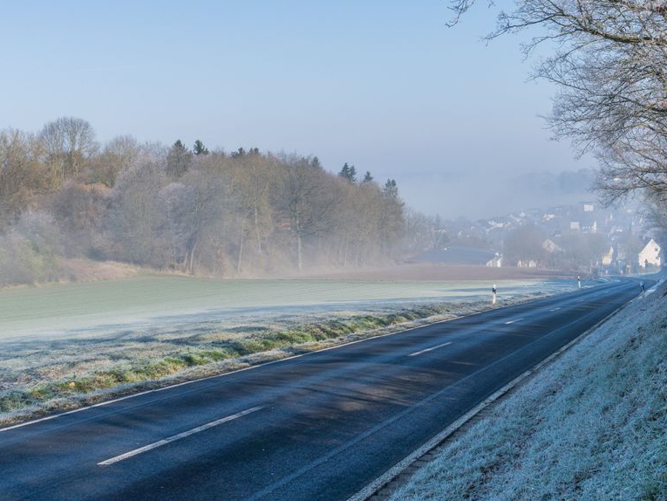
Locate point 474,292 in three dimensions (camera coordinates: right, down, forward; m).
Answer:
(12.29, 3.67, 55.11)

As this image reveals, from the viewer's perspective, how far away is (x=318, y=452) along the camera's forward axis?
29.4ft

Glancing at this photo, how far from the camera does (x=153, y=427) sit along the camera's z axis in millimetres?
10497

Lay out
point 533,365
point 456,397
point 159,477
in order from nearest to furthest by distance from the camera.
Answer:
point 159,477, point 456,397, point 533,365

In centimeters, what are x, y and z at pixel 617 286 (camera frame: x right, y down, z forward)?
(3081, 395, 6761)

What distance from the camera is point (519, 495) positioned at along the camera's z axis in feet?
18.0

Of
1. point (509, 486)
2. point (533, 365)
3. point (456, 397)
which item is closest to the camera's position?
point (509, 486)

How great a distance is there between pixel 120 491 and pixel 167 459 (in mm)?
1188

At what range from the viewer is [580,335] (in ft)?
71.6

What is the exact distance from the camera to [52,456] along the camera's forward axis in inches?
355

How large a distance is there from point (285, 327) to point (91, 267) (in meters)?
54.5

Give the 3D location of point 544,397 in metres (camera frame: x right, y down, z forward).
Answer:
(3.27, 2.28, 9.80)

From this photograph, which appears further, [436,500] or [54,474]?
[54,474]

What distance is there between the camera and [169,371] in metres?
16.1

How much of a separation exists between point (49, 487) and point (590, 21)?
13145mm

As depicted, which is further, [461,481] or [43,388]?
[43,388]

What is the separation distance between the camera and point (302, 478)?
7.94 meters

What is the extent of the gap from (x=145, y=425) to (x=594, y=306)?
101 ft

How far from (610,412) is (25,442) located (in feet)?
26.6

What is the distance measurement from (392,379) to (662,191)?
18803 mm

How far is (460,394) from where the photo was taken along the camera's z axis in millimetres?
12705

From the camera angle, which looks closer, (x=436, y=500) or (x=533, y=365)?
(x=436, y=500)

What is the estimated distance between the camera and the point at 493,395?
1236 cm
